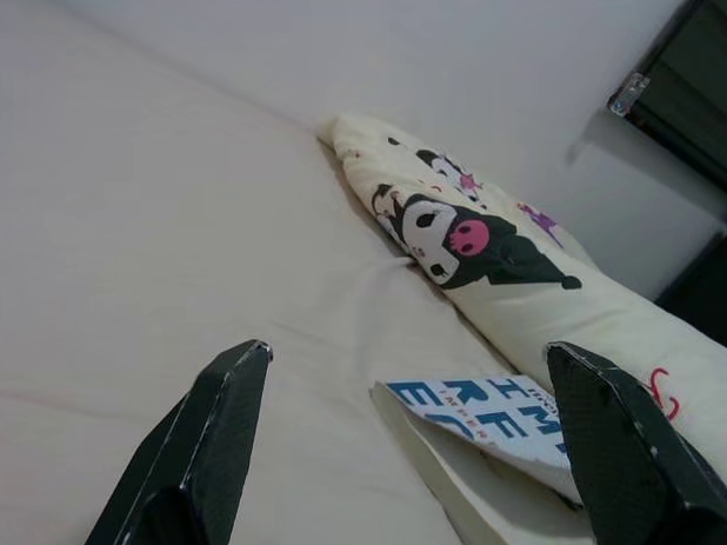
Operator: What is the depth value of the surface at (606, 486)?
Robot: around 8.1 centimeters
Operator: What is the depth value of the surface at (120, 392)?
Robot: around 22.5 centimeters
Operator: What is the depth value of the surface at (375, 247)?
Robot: around 58.7 centimeters
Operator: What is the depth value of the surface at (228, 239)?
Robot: around 41.8 centimeters
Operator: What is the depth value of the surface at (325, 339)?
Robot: around 35.4 centimeters
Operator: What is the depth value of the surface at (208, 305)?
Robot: around 32.1 centimeters
